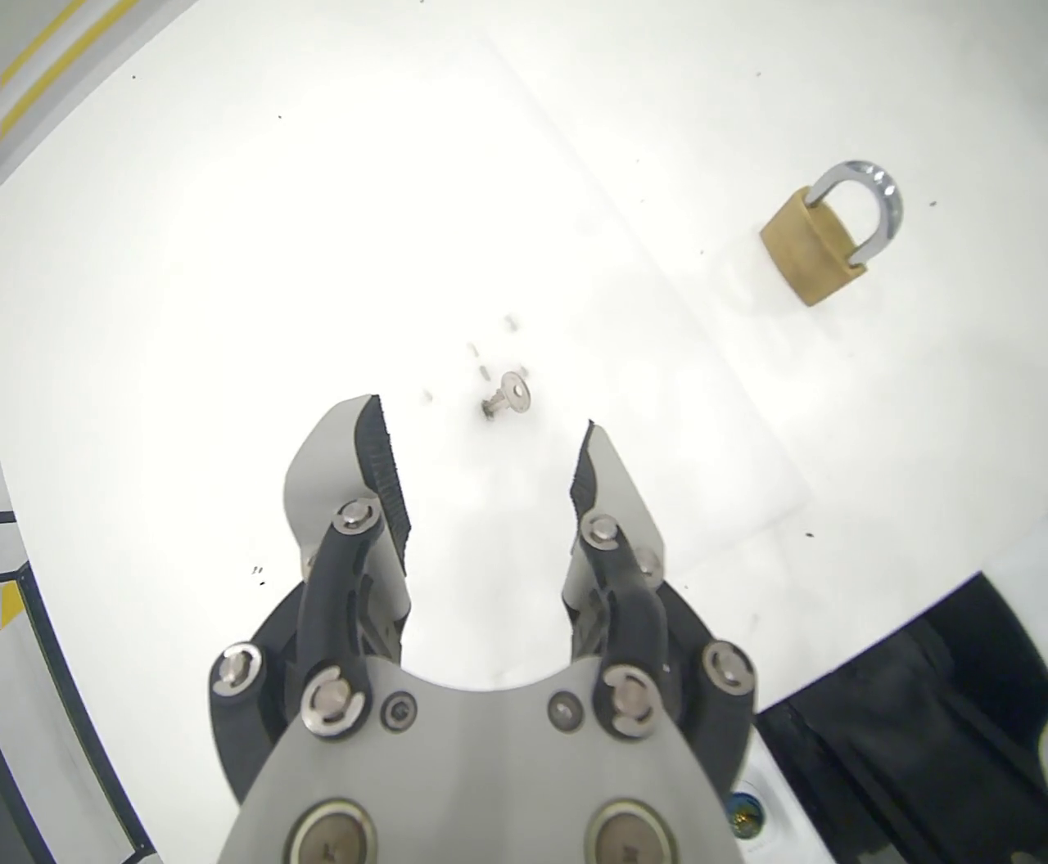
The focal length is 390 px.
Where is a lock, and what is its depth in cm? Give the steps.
Location: (813, 250)
Endpoints: (778, 268), (897, 186)
Size in pixels = √((897 - 778)² + (268 - 186)²) = 145 px
Actual size ≈ 5.9 cm
Depth = focal length × actual size / size in pixels = 390 × 5.9 / 145 = 15.9 cm
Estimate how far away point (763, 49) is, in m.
0.198
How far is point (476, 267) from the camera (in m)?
0.211
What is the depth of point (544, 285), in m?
0.206
